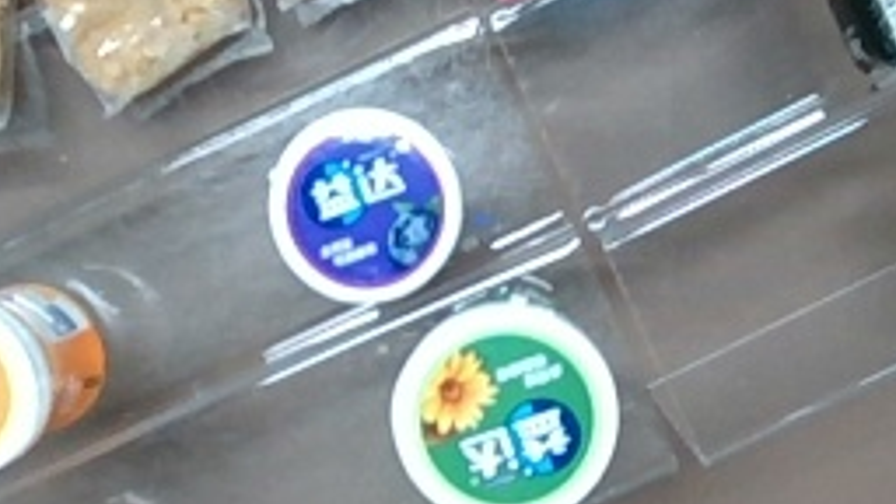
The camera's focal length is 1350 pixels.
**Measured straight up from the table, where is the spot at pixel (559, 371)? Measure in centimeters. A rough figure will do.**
23

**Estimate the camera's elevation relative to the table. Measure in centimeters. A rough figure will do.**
56

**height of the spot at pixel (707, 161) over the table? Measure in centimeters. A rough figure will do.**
0

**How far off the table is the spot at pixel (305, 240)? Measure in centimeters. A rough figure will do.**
17

